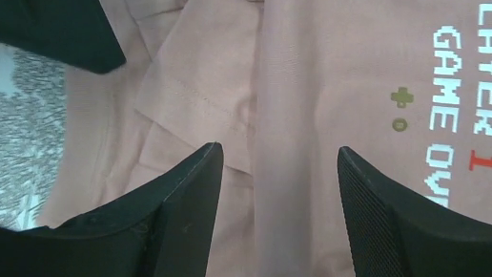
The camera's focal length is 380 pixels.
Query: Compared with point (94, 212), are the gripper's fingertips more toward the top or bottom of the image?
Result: top
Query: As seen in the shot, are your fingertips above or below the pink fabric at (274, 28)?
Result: below
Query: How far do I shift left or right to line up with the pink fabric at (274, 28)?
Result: left 0.2 cm
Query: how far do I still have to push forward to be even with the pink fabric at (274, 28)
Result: around 7.1 cm
